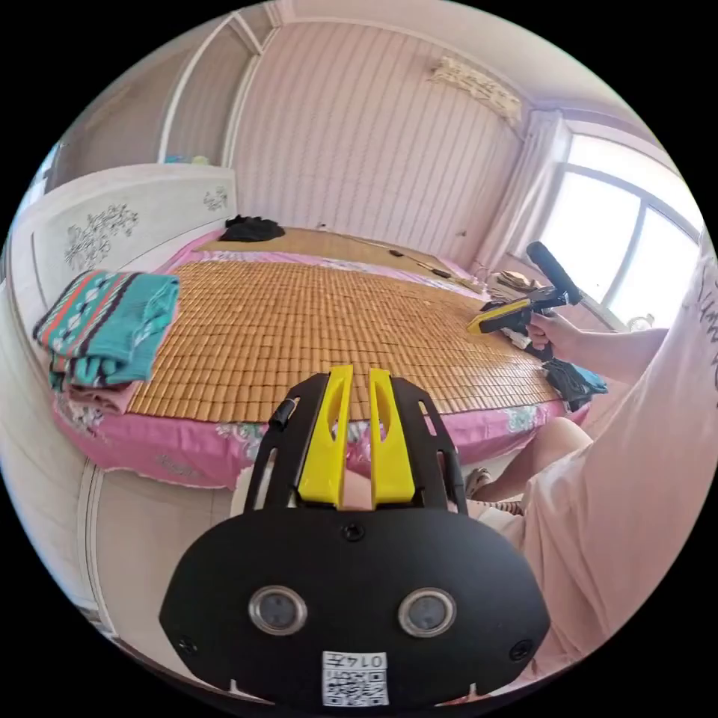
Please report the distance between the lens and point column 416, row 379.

About 615 millimetres from the camera.

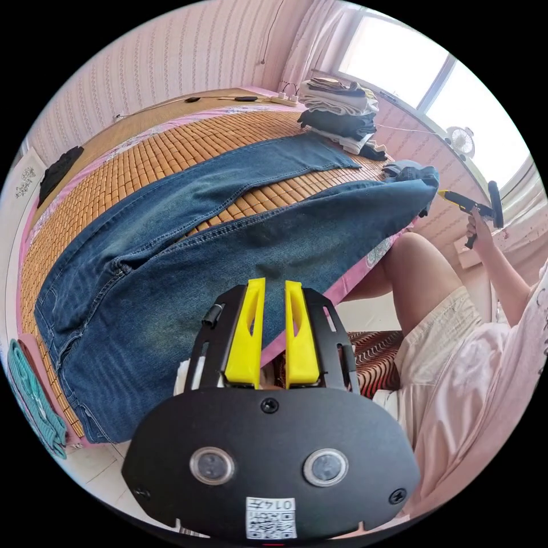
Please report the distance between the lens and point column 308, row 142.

About 560 millimetres from the camera.

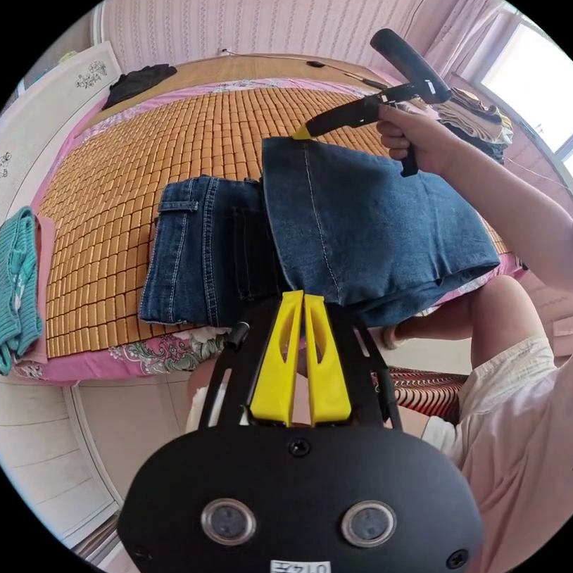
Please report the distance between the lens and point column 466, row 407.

About 247 millimetres from the camera.

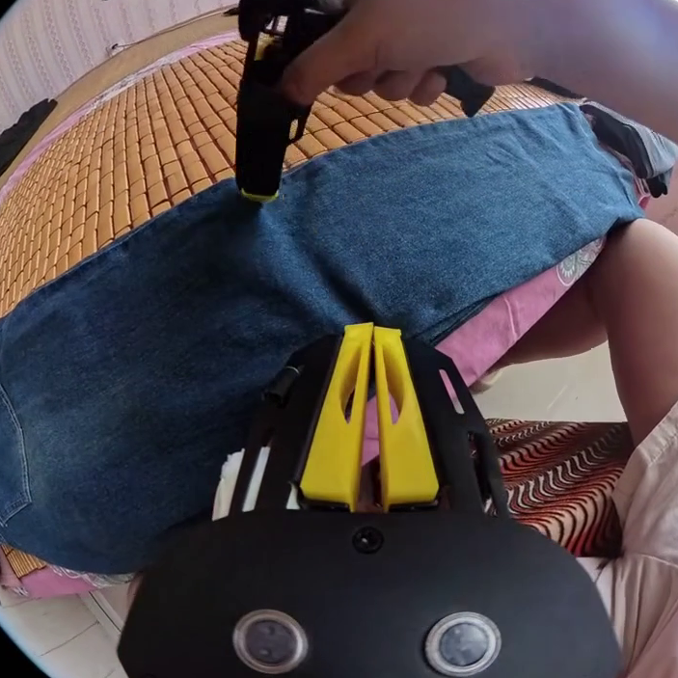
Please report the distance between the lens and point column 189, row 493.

About 180 millimetres from the camera.

